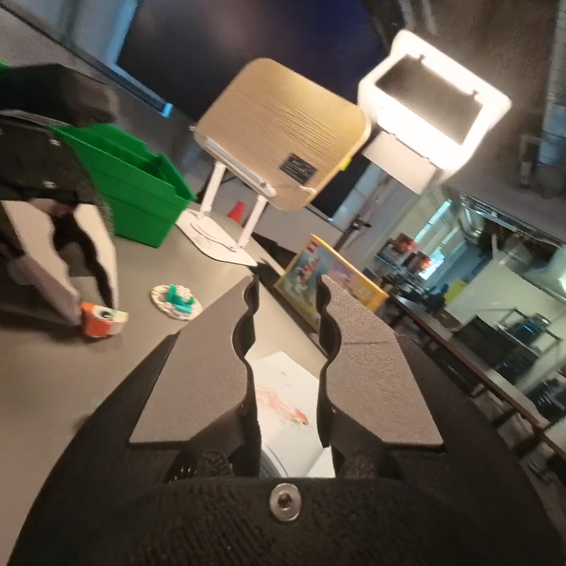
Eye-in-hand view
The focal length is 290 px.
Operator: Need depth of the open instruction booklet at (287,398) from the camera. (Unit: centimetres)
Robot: 31.9 cm
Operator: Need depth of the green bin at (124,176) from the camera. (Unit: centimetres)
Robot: 37.5 cm
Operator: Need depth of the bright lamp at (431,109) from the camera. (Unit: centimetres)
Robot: 47.3 cm
